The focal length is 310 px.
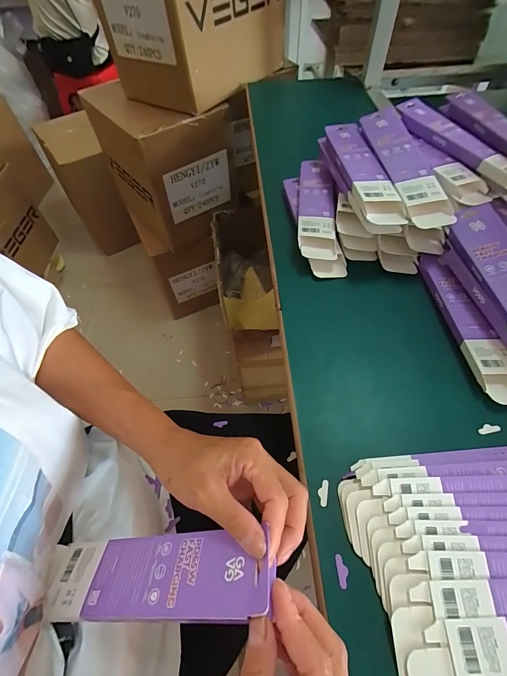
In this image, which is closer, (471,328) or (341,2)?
(471,328)

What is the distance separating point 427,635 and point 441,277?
362mm

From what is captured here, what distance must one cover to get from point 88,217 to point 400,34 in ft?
4.320

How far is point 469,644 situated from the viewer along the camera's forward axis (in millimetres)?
216

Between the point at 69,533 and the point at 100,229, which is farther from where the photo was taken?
the point at 100,229

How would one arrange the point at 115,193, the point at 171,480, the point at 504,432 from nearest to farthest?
the point at 171,480 < the point at 504,432 < the point at 115,193

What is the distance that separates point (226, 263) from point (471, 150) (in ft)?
2.208

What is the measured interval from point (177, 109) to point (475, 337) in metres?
0.855

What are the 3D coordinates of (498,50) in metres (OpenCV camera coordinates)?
(0.625, -0.732, 0.792)

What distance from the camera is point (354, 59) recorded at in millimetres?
887

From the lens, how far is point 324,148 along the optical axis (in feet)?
1.640

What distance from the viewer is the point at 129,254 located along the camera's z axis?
152.7cm

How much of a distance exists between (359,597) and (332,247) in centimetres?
51.4

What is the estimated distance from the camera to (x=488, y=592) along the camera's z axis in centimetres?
22.8

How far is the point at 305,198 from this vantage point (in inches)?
18.91

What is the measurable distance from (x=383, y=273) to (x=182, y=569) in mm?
401

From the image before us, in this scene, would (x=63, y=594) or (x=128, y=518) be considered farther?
(x=128, y=518)

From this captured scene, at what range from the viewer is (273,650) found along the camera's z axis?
0.179m

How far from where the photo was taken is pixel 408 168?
0.405 m

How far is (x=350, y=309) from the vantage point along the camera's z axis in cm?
43.6

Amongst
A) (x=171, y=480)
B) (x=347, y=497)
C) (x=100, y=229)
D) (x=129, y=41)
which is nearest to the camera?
(x=171, y=480)

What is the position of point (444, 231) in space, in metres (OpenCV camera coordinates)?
(0.252, -0.141, 0.410)

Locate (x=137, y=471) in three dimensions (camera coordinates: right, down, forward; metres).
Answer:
(-0.150, 0.173, 0.403)
